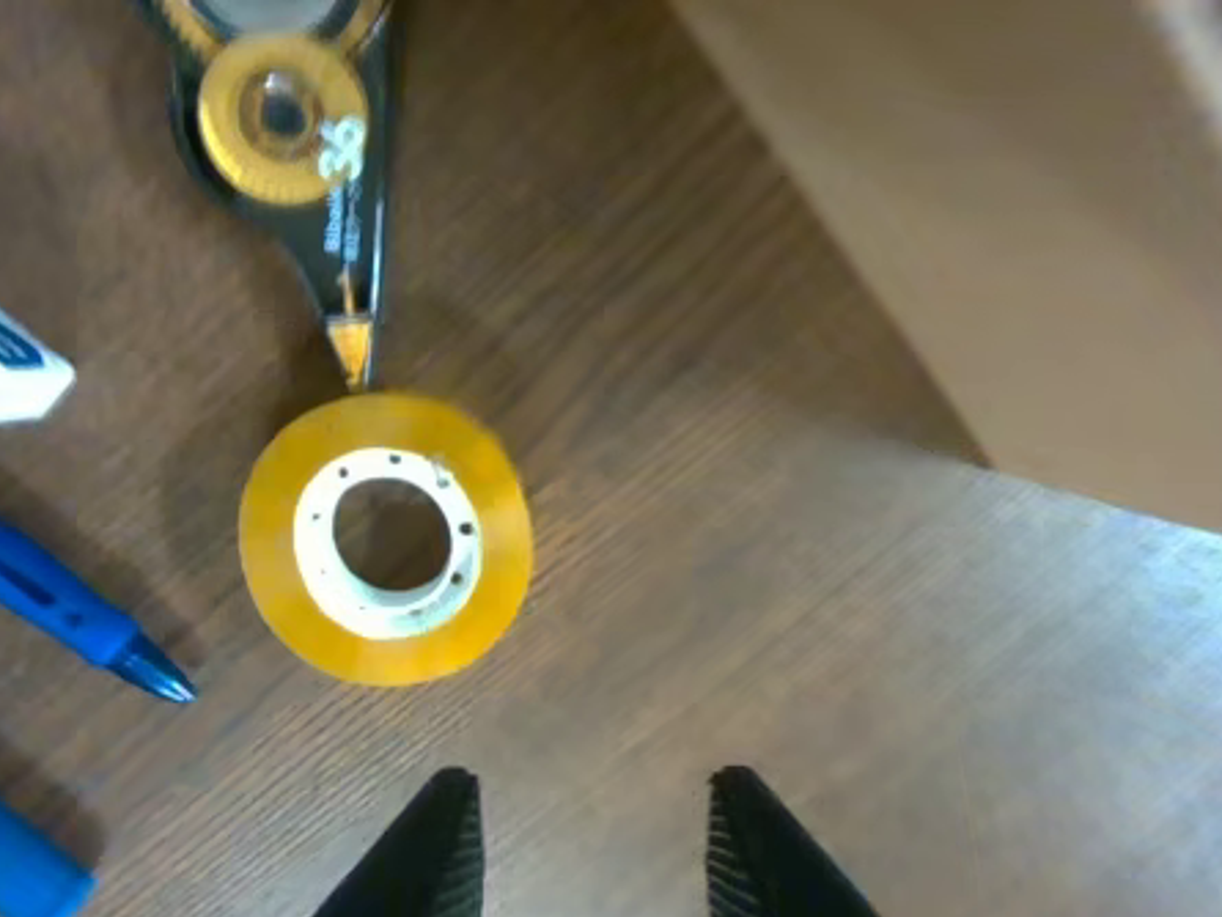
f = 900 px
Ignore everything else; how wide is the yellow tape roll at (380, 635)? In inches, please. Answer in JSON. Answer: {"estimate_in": 2.1}
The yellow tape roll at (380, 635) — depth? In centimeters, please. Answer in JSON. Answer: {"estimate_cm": 16.9}
